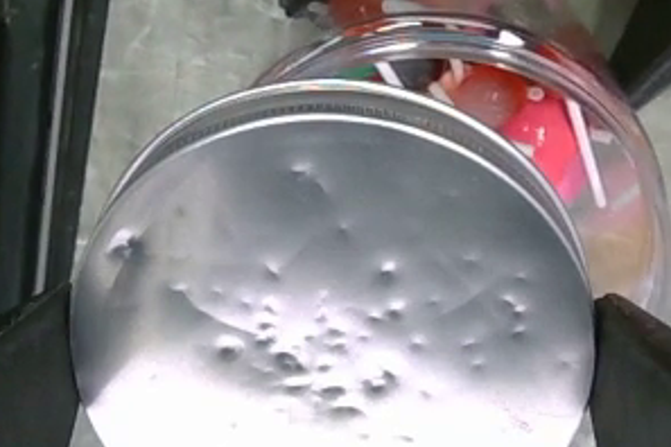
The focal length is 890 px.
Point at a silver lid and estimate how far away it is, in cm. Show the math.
Pixel: (333, 314)
Edges: (73, 323), (590, 323)
Span in pixels = 590 - 73 = 517 px
Real span ≈ 7.9 cm
Depth = focal length × real span / span in pixels = 890 × 7.9 / 517 = 13.6 cm
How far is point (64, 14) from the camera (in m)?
0.242
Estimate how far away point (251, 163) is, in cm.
12.6
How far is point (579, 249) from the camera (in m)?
0.137
